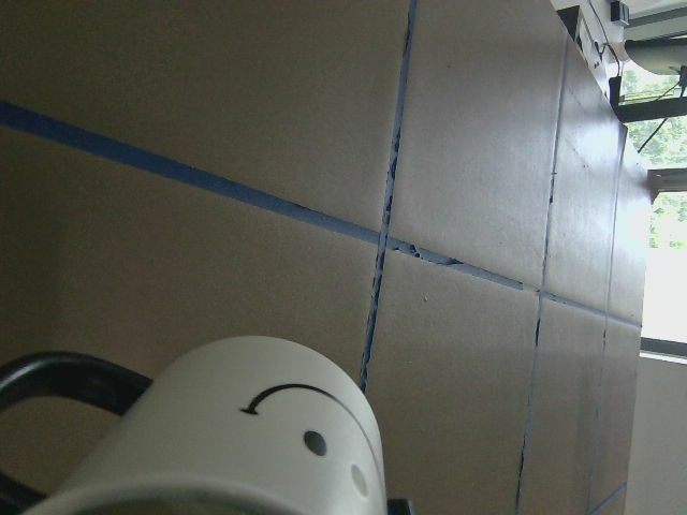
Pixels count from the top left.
Query: Which is at less depth: the point at 525,24 or the point at 104,129?
Result: the point at 104,129
Query: Out of the point at 180,309 and the point at 29,436, which is closer in?
Result: the point at 29,436
Query: Who's closer to the camera, the point at 294,116 or the point at 216,409?
Result: the point at 216,409
Query: the depth at the point at 436,39 in mm?
Result: 455 millimeters
